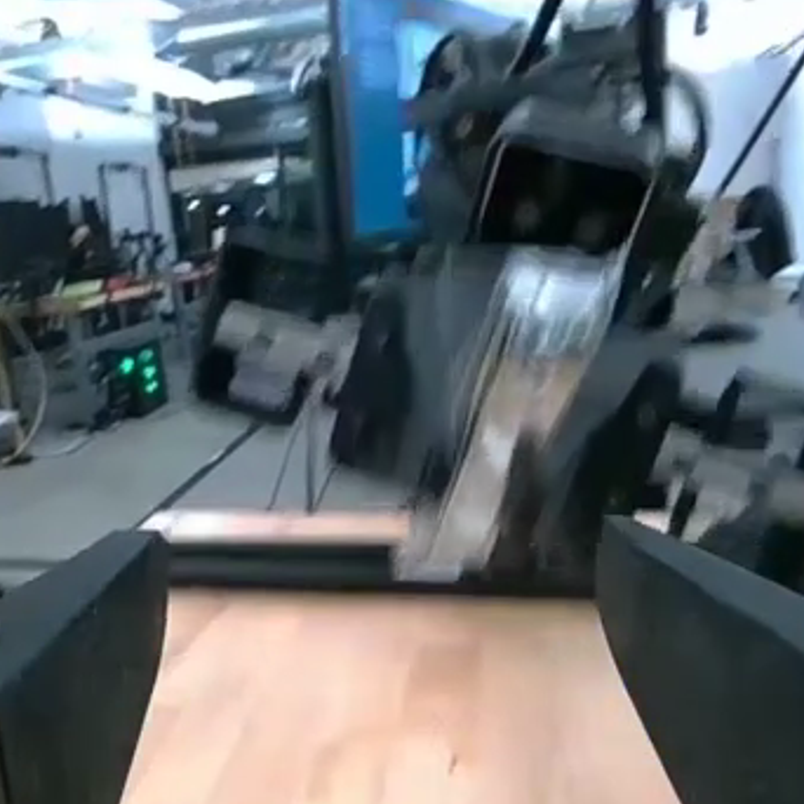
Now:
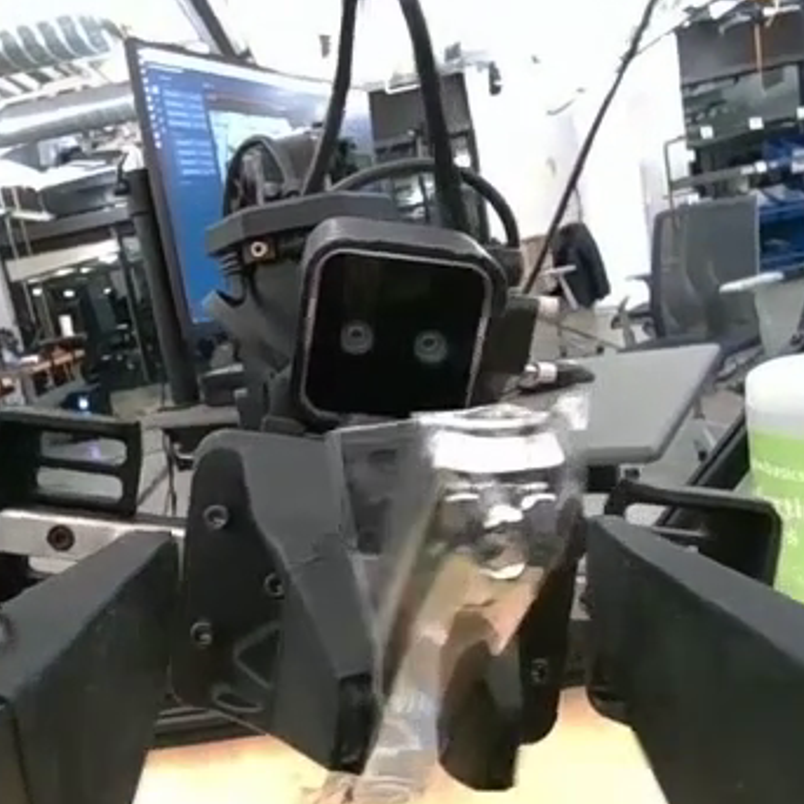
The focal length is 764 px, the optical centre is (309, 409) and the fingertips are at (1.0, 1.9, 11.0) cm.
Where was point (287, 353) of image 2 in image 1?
[467, 221]
